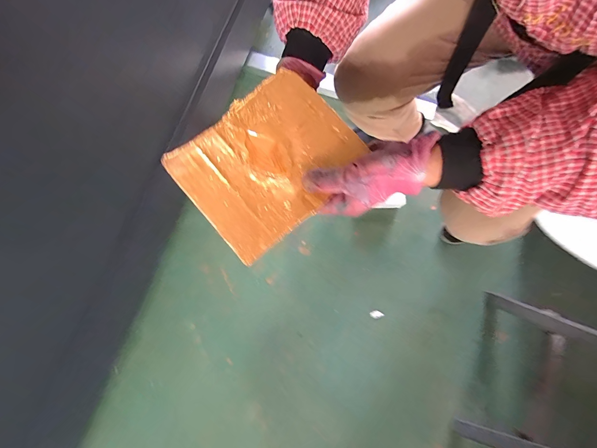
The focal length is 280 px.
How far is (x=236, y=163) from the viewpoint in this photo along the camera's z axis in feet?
0.970

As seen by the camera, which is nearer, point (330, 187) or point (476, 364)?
point (330, 187)

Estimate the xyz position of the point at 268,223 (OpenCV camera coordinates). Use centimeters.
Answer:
(-3.0, -0.1, 28.3)

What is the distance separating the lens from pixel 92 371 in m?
0.607

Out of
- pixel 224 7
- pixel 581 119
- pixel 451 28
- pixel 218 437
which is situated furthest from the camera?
pixel 224 7

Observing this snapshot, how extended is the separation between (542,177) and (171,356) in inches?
29.44

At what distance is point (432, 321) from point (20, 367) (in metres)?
0.824

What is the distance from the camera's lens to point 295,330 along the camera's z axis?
69.7 cm

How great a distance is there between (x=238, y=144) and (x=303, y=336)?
1.761 feet

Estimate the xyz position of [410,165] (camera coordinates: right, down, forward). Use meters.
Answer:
(0.102, -0.054, 0.257)

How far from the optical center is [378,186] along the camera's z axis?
0.870ft

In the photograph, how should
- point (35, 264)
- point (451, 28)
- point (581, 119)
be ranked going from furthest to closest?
point (35, 264)
point (451, 28)
point (581, 119)

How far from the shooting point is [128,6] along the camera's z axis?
0.566 metres

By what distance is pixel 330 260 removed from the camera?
743 mm

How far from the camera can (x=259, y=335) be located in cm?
69.0

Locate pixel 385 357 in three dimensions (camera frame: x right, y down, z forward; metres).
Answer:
(0.205, 0.312, 0.664)

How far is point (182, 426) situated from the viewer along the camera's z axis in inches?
25.20

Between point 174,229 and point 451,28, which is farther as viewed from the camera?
point 174,229

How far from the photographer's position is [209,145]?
0.300 m

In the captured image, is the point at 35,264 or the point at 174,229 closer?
the point at 35,264

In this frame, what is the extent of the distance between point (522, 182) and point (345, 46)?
26.1 centimetres

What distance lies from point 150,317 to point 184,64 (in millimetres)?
661

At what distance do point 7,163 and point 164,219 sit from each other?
0.997 ft
